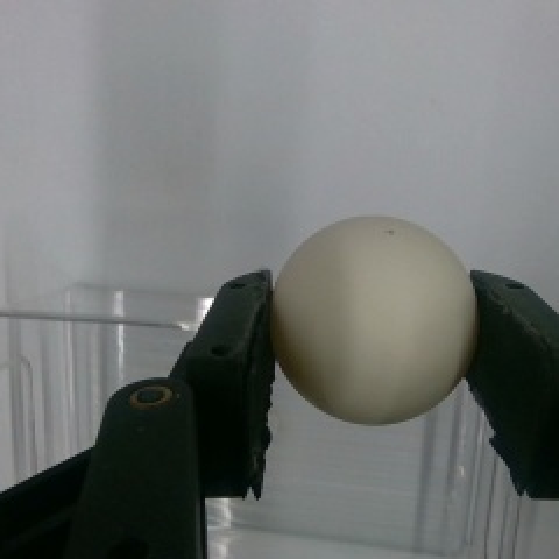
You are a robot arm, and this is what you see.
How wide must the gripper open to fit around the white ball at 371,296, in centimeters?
3.4 centimeters
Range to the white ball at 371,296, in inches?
3.0 inches
